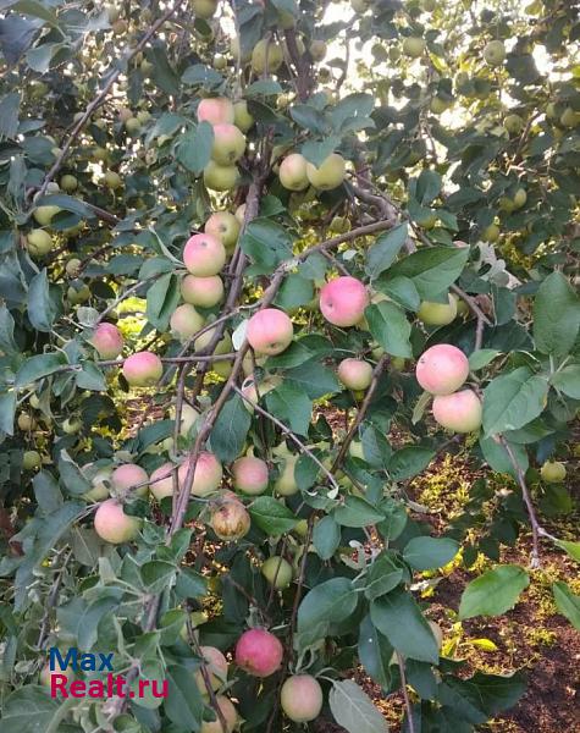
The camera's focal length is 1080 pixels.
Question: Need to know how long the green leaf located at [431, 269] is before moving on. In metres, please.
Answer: Around 0.09 m

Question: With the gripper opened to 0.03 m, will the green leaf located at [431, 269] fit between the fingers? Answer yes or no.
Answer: No

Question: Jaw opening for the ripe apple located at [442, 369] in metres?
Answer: Around 0.06 m

